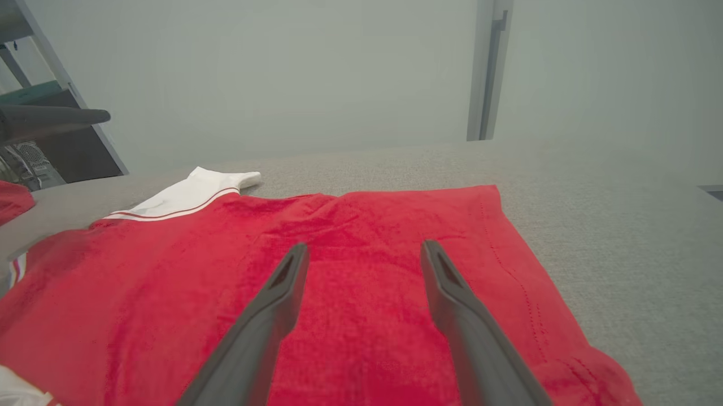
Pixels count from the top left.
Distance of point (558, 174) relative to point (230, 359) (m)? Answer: 0.322
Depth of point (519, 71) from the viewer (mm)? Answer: 562
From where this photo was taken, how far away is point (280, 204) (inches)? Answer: 9.9
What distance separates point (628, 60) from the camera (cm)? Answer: 52.3
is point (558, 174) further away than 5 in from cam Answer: yes
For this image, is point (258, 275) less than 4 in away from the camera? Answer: no
